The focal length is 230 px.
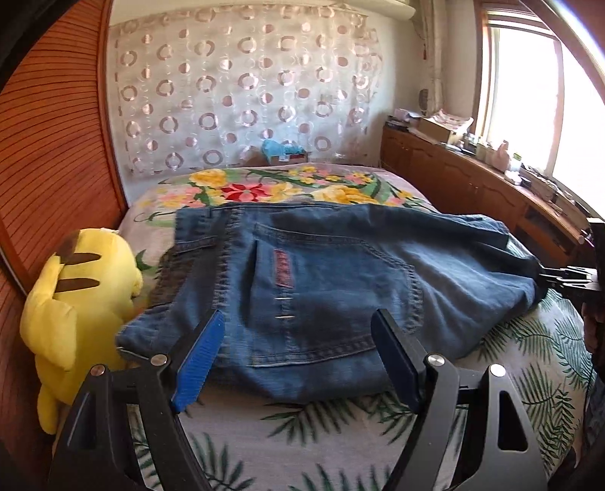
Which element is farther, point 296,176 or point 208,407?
point 296,176

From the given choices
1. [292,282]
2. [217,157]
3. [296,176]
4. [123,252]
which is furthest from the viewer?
[217,157]

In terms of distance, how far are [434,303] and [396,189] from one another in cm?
106.9

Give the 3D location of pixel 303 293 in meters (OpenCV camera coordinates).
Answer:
(0.001, 0.041, 0.195)

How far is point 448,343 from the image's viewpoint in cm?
14.2

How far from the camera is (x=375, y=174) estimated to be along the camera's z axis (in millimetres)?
1255

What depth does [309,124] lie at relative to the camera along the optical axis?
67.52 inches

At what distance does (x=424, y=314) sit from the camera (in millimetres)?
171

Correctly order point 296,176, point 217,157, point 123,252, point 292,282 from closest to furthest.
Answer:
point 292,282
point 123,252
point 296,176
point 217,157

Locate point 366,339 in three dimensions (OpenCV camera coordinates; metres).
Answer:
(0.047, 0.069, 0.160)

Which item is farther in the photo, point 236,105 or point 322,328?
point 236,105

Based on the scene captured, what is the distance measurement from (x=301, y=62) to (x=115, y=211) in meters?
1.600

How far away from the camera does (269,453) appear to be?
10.8 centimetres

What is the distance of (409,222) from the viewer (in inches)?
10.75

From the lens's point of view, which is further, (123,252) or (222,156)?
(222,156)

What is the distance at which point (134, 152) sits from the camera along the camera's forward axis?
1.393 m

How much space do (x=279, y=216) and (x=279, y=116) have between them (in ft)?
5.527

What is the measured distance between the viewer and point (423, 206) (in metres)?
0.984

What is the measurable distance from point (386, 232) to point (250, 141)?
5.531ft

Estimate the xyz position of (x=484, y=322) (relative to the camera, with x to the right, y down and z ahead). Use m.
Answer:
(0.150, 0.061, 0.143)

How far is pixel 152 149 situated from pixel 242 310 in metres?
1.854

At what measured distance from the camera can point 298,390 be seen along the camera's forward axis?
5.38 inches

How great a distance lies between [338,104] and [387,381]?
1.975 metres
